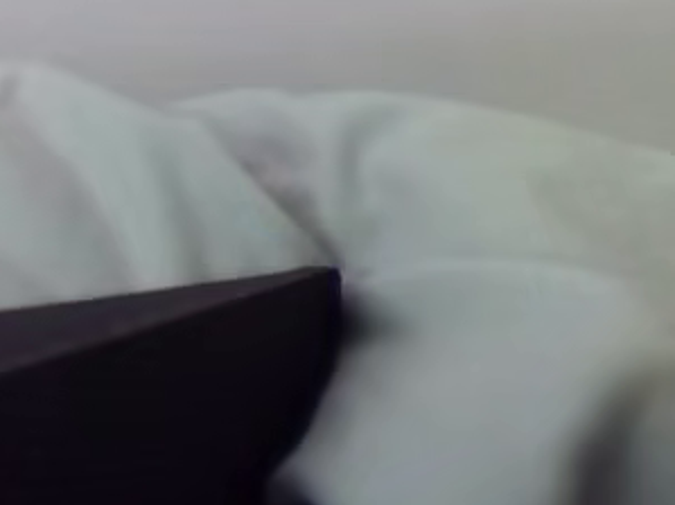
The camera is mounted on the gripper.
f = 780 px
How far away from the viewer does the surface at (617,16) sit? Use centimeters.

35.8

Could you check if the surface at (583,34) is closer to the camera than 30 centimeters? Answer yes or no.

no

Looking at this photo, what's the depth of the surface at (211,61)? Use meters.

0.345

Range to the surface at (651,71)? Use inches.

14.9

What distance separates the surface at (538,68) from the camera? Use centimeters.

36.6

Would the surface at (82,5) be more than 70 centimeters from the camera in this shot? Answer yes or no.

no

